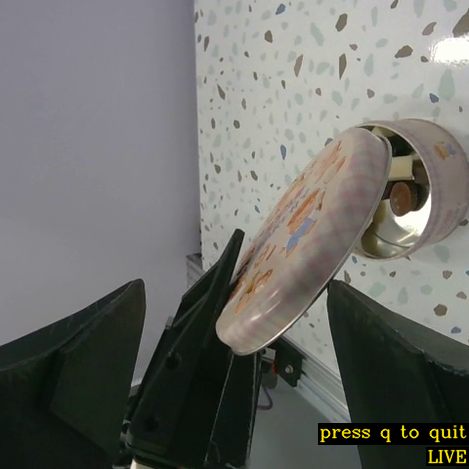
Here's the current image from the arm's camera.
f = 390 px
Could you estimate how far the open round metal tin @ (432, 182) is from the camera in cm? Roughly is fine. 32 cm.
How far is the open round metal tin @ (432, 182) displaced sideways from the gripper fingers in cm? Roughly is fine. Right: 16 cm.
